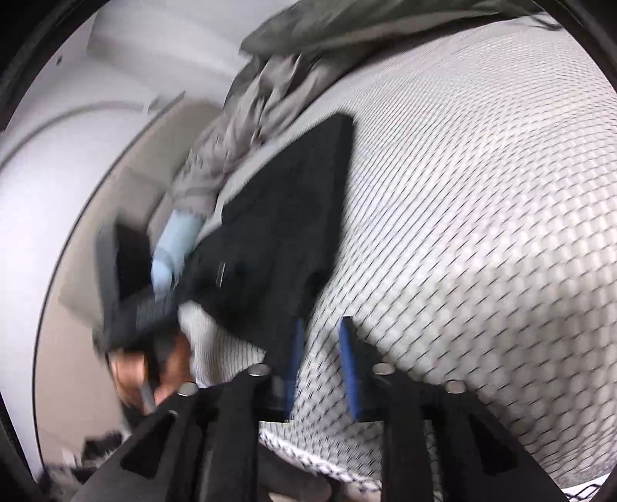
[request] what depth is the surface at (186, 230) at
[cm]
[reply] 93
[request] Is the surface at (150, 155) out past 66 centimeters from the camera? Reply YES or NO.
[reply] YES
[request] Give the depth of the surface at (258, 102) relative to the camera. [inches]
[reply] 25
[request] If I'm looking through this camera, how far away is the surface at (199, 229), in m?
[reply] 0.95
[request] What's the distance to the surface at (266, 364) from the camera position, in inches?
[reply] 3
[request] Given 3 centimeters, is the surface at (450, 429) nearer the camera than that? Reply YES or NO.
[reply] NO
